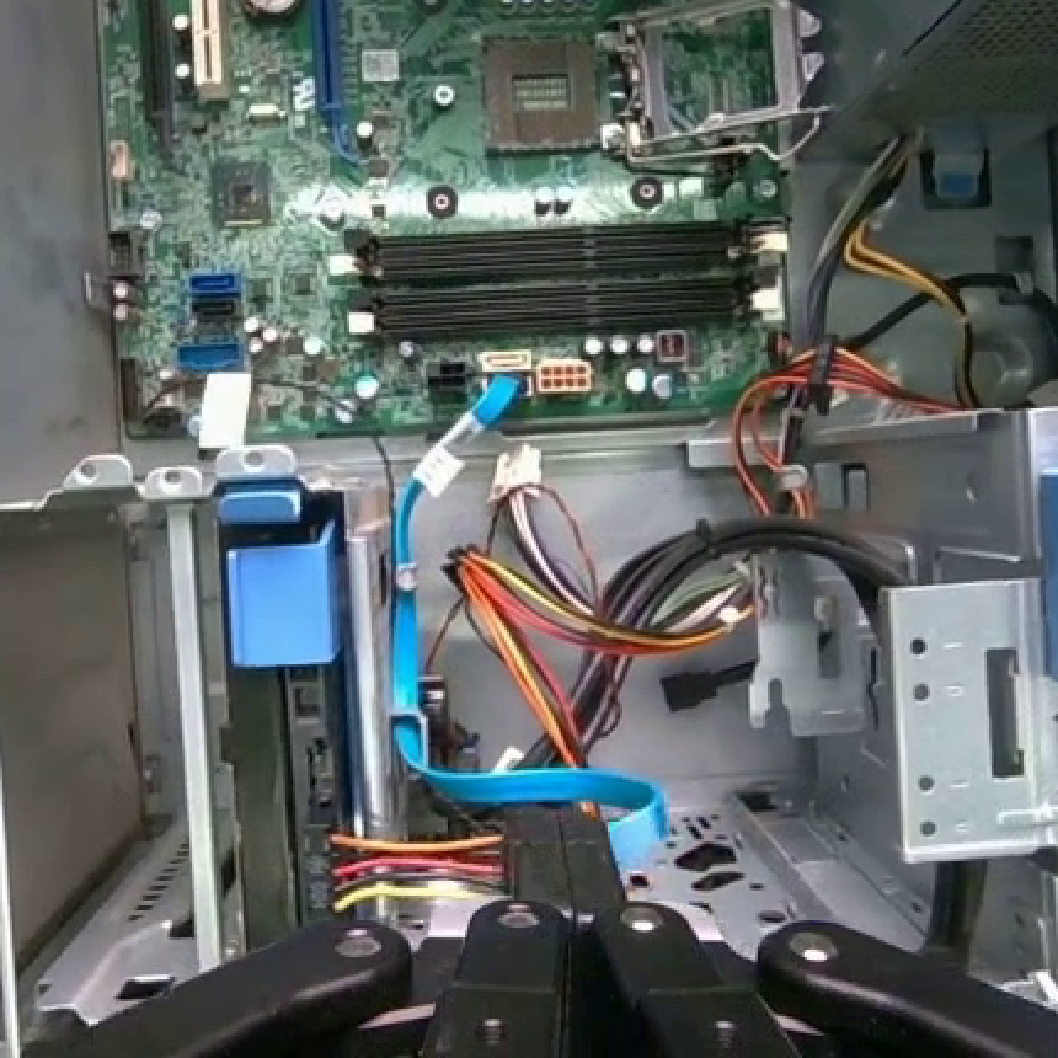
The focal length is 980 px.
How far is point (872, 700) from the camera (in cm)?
31.7
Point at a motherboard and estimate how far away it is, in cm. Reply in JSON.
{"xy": [446, 129], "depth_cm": 35.0}
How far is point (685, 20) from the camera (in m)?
0.345
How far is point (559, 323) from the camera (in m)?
0.345
